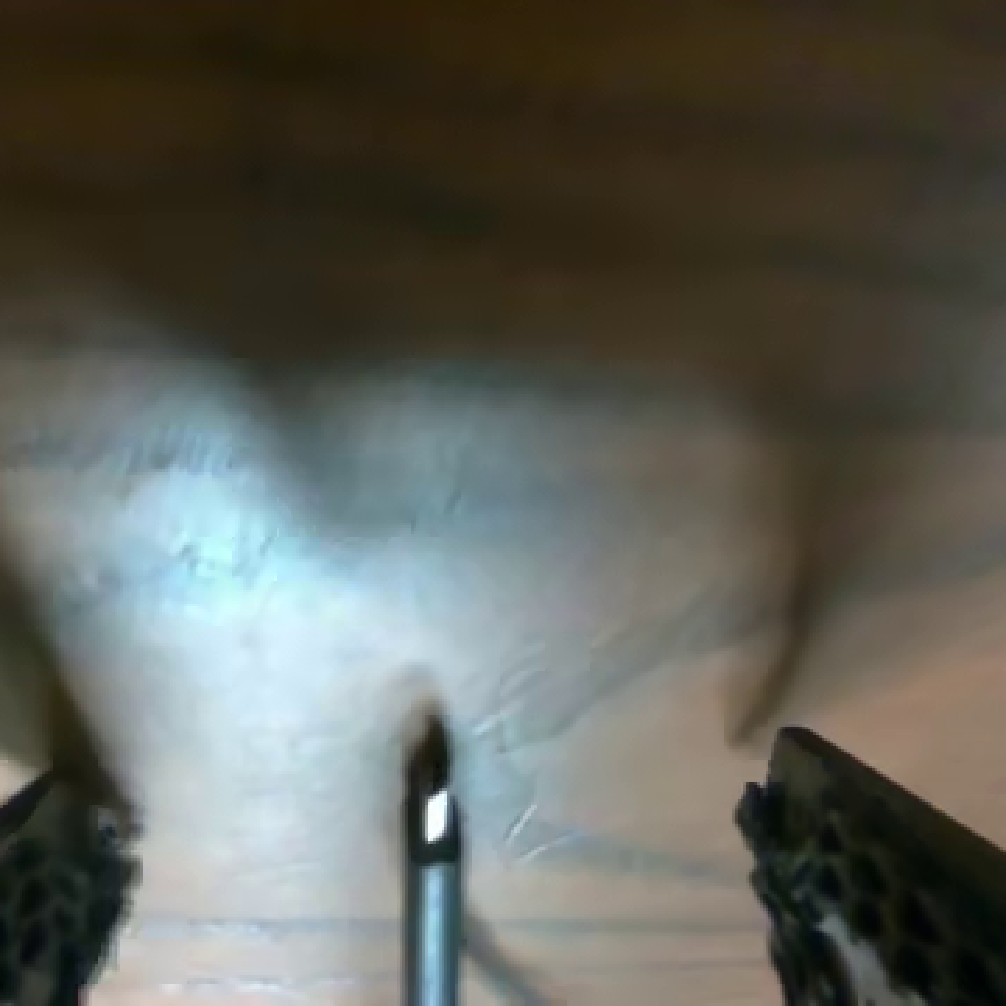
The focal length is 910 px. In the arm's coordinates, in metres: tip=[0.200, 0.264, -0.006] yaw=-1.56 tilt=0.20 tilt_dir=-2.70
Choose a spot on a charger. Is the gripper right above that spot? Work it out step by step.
Charger: at (431, 850)
Spot straight below the gripper: (395, 766)
Offset right in the image ≈ 0.004 m
Offset up in the image ≈ -0.013 m
Image right, in the arm's axes = (cos(yaw), sin(yaw)) = (cos(-1.56), sin(-1.56)) = (0.011, -1.000)
Image up, in the arm's axes = (-sin(yaw), cos(yaw)) = (1.000, 0.011)
Move = offset right × image right + offset up × image up = 0.004 × (0.011, -1.000) + (-0.013) × (1.000, 0.011) = (-0.013, -0.004) m
Goal = tip + move = (0.200, 0.264) + (-0.013, -0.004) = (0.187, 0.260) m
Length of the move = √((-0.013)² + (-0.004)²) = 0.014 m
Lined up (within 0.02 m)? 0.014 < 0.02, so yes
